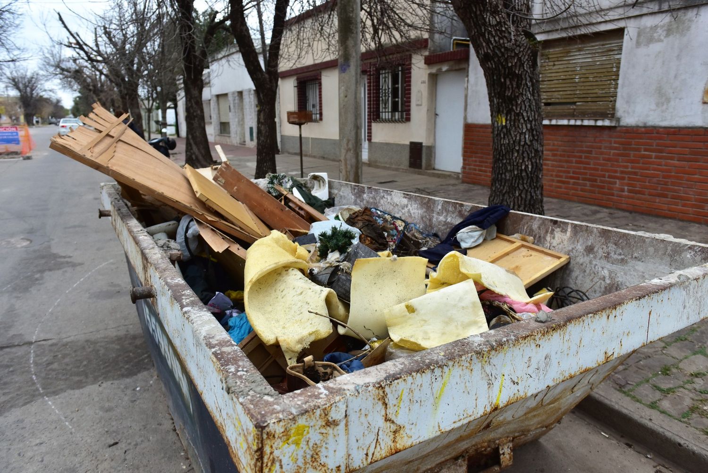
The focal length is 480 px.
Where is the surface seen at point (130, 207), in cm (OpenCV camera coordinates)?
(-182, -23, 393)

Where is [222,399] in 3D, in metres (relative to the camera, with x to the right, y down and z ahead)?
(-0.36, 0.45, 1.33)

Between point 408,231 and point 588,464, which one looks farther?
point 408,231

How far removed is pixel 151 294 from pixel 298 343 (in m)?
0.84

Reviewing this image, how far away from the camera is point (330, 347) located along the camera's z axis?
215 cm

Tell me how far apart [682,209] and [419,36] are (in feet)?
22.3

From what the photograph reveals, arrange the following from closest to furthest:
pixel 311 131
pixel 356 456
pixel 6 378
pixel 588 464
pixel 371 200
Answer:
pixel 356 456, pixel 588 464, pixel 6 378, pixel 371 200, pixel 311 131

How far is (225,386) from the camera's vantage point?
1.27 meters

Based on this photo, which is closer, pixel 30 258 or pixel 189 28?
pixel 30 258

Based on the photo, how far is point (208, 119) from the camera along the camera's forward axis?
30453 mm

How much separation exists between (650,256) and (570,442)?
3.92ft

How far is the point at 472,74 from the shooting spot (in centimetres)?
952

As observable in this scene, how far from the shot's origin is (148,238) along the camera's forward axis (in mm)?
2773

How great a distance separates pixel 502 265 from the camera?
10.2 ft

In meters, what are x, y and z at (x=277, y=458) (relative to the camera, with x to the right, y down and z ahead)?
(-0.18, 0.51, 1.11)

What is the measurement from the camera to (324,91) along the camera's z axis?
1591 cm

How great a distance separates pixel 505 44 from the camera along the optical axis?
4270 mm

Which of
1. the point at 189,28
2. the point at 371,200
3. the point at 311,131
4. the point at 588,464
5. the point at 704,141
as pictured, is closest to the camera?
the point at 588,464

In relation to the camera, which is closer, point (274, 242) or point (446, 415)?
point (446, 415)

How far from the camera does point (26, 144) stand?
23.6 meters

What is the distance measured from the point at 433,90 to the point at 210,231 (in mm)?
9265

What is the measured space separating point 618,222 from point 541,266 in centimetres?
435

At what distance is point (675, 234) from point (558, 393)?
197 inches
